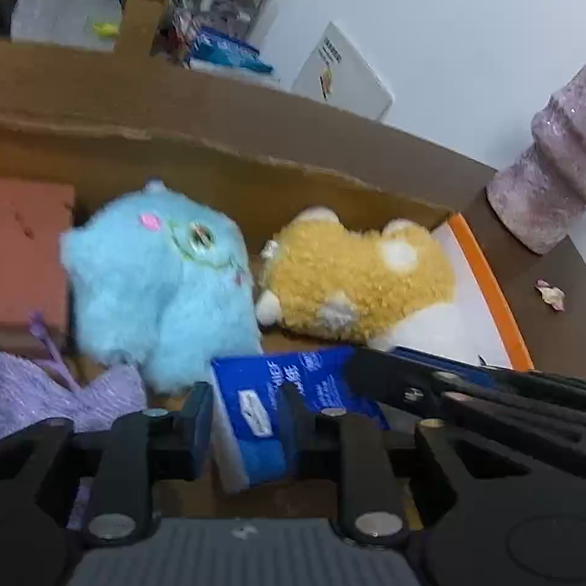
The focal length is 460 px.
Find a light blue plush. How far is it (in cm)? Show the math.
Location: (162, 299)
Edges: (142, 191), (178, 390)
Size in the image = √((178 - 142)² + (390 - 191)²) = 202 px
Real size ≈ 8.3 cm
Depth = focal length × real size / size in the image = 460 × 8.3 / 202 = 18.9 cm
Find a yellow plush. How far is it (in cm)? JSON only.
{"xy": [383, 290], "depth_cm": 20.9}
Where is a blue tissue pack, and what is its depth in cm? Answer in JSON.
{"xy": [247, 448], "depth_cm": 15.5}
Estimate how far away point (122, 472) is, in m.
0.074
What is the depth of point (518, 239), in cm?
45.1
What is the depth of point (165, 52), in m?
1.784
